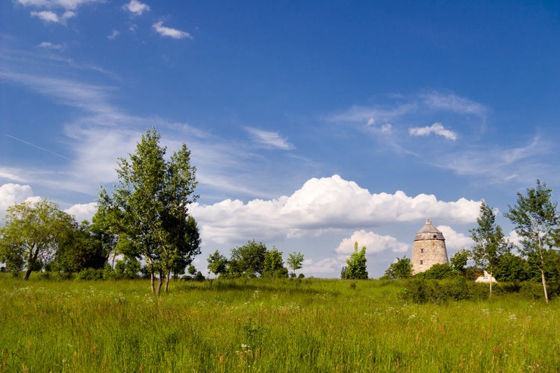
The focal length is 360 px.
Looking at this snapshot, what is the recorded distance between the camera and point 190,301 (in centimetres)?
1570

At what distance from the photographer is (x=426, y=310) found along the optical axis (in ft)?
41.3

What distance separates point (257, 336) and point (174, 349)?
4.47ft

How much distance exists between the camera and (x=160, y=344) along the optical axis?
5.49 m

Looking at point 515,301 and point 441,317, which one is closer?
point 441,317

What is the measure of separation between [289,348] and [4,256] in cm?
5121

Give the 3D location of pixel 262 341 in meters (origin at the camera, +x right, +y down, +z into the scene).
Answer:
(-0.29, 2.55, 5.84)

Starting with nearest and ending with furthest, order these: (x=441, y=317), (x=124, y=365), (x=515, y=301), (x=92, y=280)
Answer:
(x=124, y=365)
(x=441, y=317)
(x=515, y=301)
(x=92, y=280)

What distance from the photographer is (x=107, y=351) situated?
5301mm

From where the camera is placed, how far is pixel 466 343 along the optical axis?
21.6 feet

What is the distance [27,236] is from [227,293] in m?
36.8

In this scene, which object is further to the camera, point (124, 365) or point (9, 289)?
point (9, 289)

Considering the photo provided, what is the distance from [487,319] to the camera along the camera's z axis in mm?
10508

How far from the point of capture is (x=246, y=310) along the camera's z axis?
34.2ft

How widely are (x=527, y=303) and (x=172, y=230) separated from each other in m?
22.7

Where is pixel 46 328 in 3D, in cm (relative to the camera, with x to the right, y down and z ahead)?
(-463, 282, 704)

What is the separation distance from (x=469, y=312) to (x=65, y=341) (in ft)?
41.8

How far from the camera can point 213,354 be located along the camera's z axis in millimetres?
5152

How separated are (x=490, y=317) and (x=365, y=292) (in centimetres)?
1775

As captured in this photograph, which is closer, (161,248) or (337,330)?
(337,330)

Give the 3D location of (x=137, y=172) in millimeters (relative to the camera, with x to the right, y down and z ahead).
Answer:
(-8318, -808, 20766)

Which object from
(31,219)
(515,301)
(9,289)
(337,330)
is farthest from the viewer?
(31,219)

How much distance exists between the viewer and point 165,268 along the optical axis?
67.0ft
